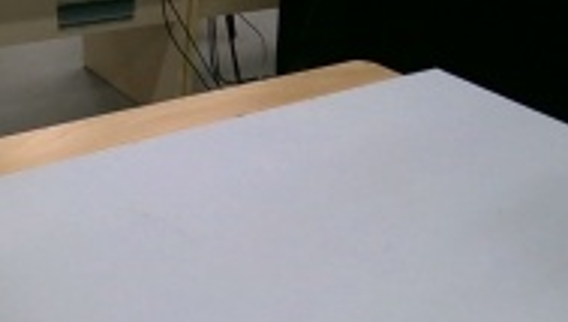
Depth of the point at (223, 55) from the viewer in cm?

Approximately 210.6 centimeters

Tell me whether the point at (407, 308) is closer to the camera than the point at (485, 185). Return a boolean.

True

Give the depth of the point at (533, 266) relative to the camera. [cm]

Approximately 44.6 centimeters

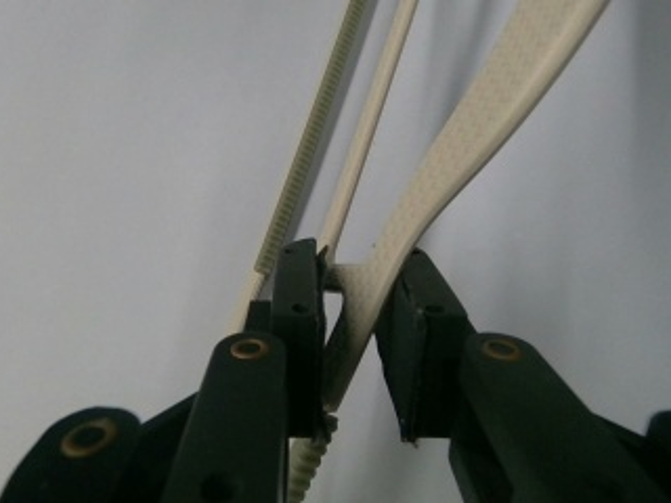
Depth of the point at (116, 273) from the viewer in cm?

Approximately 19.2 centimeters

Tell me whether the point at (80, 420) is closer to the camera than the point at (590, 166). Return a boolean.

True

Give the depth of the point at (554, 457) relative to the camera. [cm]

Approximately 5.3 centimeters

